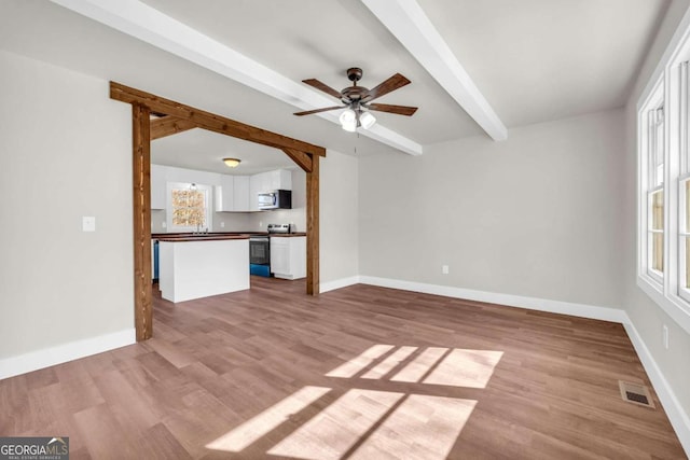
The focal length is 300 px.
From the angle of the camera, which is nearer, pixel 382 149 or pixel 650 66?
pixel 650 66

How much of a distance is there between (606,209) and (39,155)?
5.60 meters

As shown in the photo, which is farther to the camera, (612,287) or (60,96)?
(612,287)

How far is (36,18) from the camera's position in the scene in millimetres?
1898

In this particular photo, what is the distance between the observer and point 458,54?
7.84 ft

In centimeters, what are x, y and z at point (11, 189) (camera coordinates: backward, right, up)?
(-228, -251, 31)

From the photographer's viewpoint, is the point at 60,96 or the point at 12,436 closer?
the point at 12,436

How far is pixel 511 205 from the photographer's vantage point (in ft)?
13.8

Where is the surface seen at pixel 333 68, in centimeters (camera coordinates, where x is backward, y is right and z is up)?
(-256, -10, 136)

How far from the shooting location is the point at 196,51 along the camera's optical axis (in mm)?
2119

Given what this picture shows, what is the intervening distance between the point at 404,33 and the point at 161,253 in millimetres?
4729

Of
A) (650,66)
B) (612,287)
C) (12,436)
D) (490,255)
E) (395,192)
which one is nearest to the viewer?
(12,436)

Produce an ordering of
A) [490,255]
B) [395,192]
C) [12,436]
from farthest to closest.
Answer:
[395,192], [490,255], [12,436]

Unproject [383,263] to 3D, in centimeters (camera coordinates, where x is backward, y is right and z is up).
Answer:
(-559, 70, -62)

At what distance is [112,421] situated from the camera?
68.6 inches

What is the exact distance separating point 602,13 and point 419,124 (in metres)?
2.16

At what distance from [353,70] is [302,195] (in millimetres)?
4807

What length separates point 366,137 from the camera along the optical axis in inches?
178

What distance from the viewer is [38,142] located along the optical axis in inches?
94.4

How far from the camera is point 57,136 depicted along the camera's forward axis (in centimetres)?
248

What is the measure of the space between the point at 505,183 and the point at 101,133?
4.69m

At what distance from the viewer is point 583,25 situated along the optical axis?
6.70ft

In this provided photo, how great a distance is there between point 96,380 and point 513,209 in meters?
4.79
